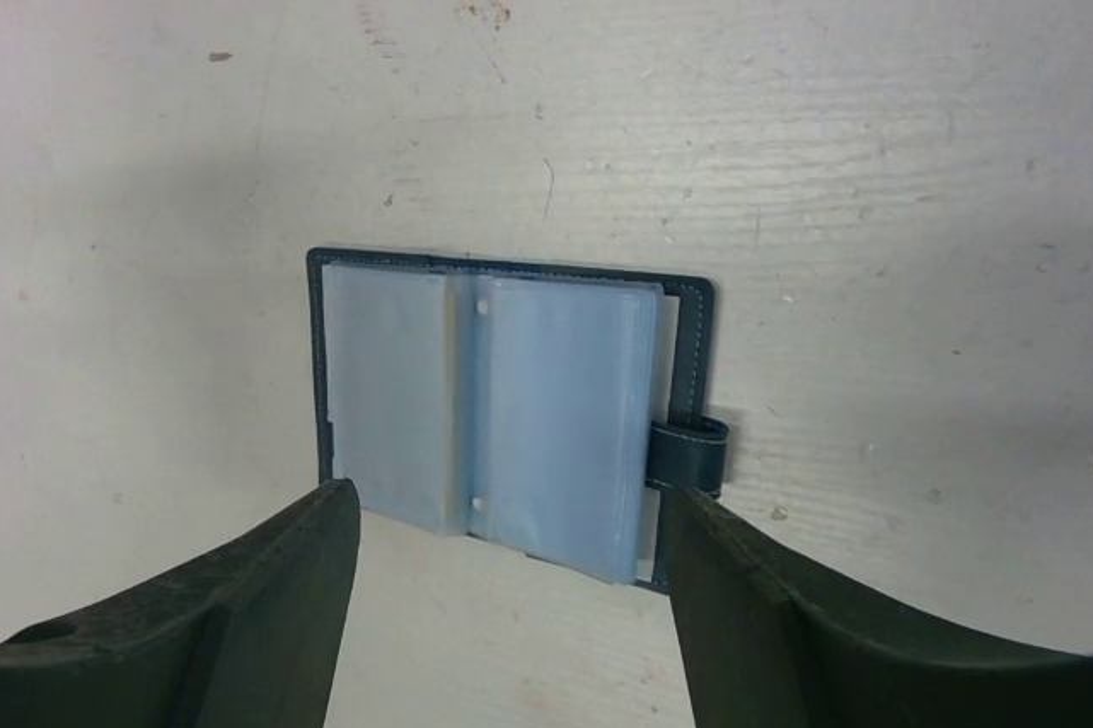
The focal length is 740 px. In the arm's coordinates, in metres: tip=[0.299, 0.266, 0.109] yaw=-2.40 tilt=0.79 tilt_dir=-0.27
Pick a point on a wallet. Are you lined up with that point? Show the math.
Wallet: at (510, 374)
Where the gripper would land if lowered vertically: (647, 411)
Offset right in the picture: about -0.050 m
Offset up in the picture: about 0.006 m
Picture right, in the arm's axes = (cos(yaw), sin(yaw)) = (cos(-2.40), sin(-2.40)) = (-0.737, -0.675)
Picture up, in the arm's axes = (-sin(yaw), cos(yaw)) = (0.675, -0.737)
Move = offset right * picture right + offset up * picture up = -0.050 * (-0.737, -0.675) + 0.006 * (0.675, -0.737) = (0.041, 0.029) m
Target = tip + move = (0.299, 0.266) + (0.041, 0.029) = (0.340, 0.295) m
Length of the move = sqrt(0.041^2 + 0.029^2) = 0.050 m
Lined up (within 0.02 m)? 0.050 >= 0.02, so no
